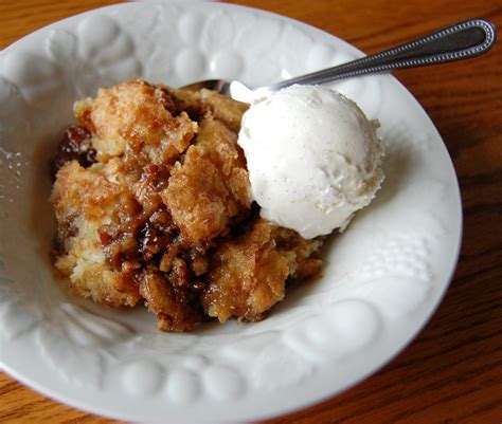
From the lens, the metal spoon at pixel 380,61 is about 15.8 inches away.
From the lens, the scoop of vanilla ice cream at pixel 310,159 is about 14.0 inches away.
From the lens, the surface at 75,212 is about 14.6 inches away.
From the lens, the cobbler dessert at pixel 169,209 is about 13.9 inches away.
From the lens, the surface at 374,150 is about 14.5 inches away.
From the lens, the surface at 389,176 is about 14.9 inches away.
